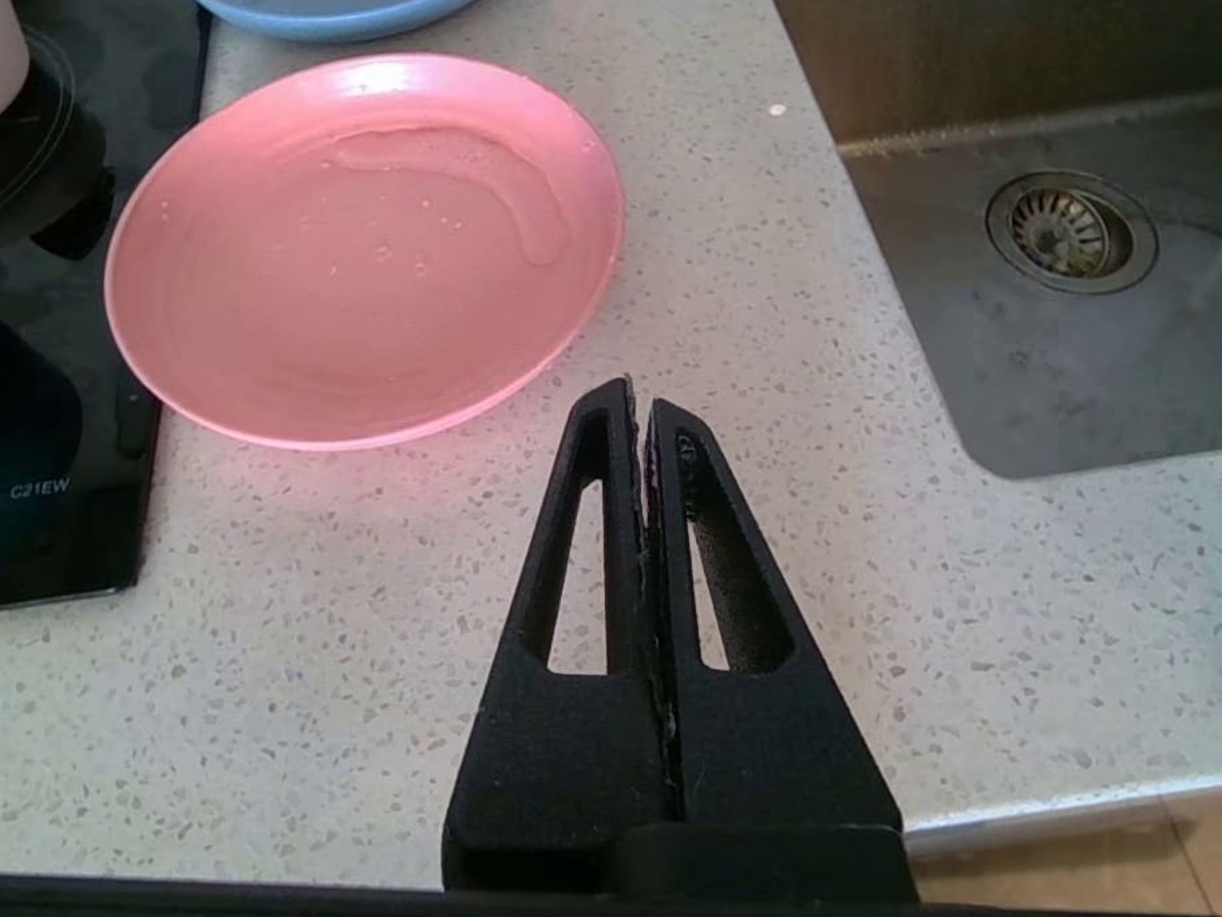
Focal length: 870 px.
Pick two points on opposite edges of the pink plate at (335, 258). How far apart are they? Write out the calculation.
Actual size ~ 19.8 cm
Opposite edges: (104, 299), (623, 207)
Size in the image = sqrt((623 - 104)**2 + (299 - 207)**2) = 527 px
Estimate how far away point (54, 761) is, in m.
0.27
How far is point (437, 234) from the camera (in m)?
0.37
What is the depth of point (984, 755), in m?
0.25
